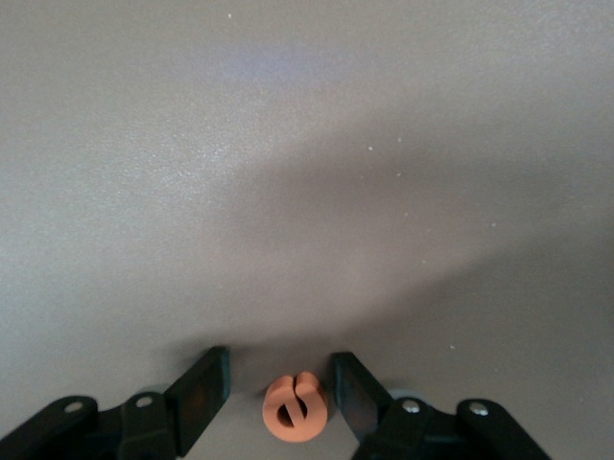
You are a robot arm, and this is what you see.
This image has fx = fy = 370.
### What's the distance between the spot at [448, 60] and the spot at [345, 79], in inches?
around 1.4 inches

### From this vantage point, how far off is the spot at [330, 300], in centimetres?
around 14.5 centimetres

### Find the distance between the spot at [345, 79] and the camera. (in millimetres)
around 132 millimetres

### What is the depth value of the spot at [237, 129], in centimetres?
around 13.7 centimetres

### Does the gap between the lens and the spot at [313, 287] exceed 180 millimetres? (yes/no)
no

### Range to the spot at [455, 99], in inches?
around 5.1 inches

